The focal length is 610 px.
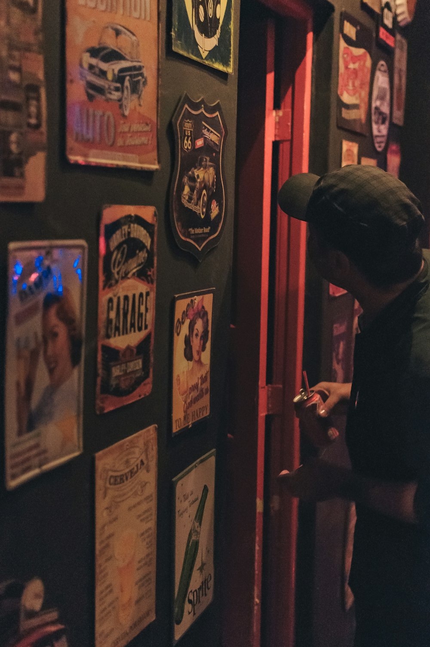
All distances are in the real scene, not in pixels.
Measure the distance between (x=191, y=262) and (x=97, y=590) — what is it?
80 centimetres

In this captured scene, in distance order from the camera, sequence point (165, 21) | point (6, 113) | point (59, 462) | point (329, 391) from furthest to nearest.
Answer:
point (329, 391) → point (165, 21) → point (59, 462) → point (6, 113)

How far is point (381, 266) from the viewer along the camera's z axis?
1483 millimetres

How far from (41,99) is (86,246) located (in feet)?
0.88

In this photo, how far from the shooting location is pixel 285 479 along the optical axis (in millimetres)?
1719

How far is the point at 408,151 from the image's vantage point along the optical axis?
347cm

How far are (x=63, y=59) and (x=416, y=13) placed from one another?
9.65 feet

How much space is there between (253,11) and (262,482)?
1.66 m

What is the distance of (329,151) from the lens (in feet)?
7.56

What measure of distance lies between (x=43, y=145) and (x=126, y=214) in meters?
0.27

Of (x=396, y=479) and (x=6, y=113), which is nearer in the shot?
(x=6, y=113)

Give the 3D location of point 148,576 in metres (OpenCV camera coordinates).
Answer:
(-0.16, 0.61, 1.49)

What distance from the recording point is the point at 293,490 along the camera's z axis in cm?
169

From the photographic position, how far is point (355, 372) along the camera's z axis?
1.63 metres

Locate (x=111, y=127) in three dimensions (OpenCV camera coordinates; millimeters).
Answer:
(-201, -380, 1185)

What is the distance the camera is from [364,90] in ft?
8.67

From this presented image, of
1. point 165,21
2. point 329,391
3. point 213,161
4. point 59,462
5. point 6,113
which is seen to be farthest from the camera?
point 329,391

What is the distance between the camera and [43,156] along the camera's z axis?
1022mm

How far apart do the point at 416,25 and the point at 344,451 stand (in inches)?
91.8

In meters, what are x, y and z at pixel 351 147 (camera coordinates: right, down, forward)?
(0.57, -0.73, 2.54)

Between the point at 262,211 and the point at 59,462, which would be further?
the point at 262,211

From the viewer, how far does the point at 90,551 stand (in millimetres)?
1262
